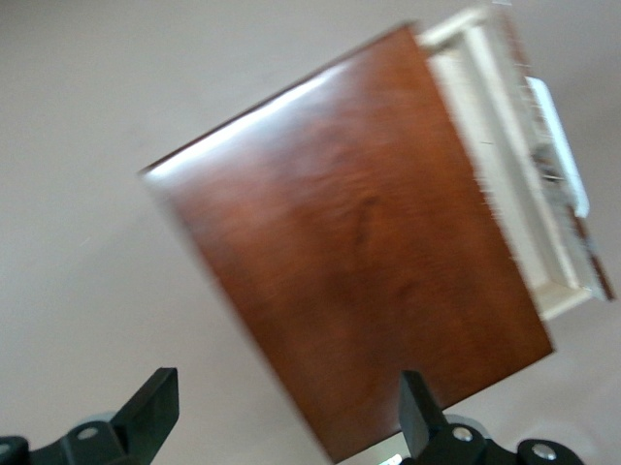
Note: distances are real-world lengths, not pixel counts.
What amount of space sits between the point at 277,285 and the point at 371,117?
167mm

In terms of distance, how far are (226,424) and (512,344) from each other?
1.495ft

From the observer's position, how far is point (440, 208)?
33.4cm

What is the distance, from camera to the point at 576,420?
63.1cm

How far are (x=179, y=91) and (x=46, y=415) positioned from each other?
21.16 inches

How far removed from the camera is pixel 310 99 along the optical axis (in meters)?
0.310

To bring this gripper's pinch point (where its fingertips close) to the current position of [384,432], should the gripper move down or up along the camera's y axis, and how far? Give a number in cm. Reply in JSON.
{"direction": "down", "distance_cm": 13.6}

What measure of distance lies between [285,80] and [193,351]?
1.374ft

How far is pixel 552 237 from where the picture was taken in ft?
1.330

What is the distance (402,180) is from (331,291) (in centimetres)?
11.7

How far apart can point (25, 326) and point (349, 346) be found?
50.3 centimetres

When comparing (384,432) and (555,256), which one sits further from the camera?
(555,256)

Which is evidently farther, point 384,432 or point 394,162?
point 384,432

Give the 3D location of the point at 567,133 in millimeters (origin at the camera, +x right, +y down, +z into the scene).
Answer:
(364, -149, 535)

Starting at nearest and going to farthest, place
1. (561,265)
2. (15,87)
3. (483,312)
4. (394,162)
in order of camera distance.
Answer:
(394,162)
(483,312)
(561,265)
(15,87)

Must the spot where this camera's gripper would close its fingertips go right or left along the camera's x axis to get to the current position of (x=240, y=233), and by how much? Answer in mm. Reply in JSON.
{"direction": "left", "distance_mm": 54}

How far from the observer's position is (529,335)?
365 millimetres

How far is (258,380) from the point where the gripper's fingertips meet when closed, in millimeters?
462

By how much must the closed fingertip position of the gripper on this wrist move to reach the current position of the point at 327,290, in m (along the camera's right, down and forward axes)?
(0.023, -0.014, 0.179)

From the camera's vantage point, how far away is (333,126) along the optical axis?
0.315 m

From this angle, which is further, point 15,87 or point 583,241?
point 15,87

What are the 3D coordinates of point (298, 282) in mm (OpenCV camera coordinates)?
(-14, 41, 340)

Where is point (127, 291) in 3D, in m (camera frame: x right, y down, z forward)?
(-0.274, 0.080, 0.551)

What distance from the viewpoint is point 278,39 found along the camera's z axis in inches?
19.43

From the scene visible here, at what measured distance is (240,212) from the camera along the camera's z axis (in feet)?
1.067

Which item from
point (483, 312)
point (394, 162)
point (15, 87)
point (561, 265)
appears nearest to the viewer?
point (394, 162)

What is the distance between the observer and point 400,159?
32.3cm
